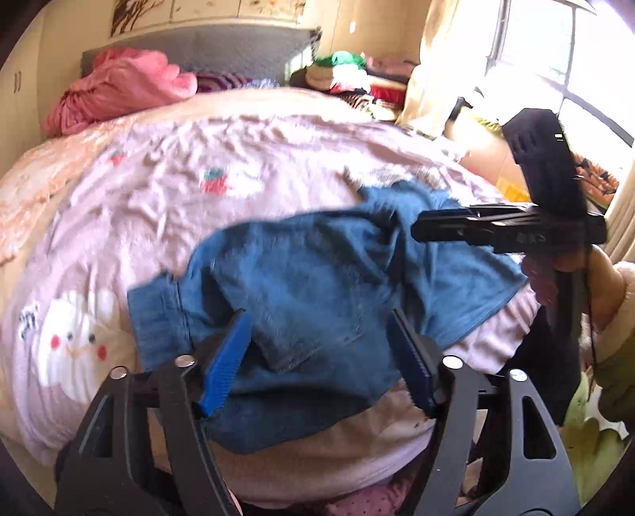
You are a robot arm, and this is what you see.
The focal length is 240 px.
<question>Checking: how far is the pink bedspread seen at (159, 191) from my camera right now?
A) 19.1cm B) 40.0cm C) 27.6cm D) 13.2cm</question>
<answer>C) 27.6cm</answer>
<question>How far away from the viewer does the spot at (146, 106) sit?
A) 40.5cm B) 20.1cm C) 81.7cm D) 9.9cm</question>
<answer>C) 81.7cm</answer>
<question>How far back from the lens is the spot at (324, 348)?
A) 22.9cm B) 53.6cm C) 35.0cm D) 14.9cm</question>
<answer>D) 14.9cm</answer>
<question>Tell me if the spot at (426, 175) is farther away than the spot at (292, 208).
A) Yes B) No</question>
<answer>A) Yes</answer>
